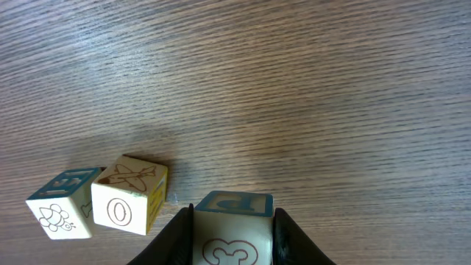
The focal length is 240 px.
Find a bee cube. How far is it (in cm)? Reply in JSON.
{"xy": [59, 203], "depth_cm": 12.9}
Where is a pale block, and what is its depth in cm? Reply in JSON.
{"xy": [232, 217], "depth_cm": 8.6}
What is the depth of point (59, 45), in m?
0.12
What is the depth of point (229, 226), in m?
0.09
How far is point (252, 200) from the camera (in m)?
0.10
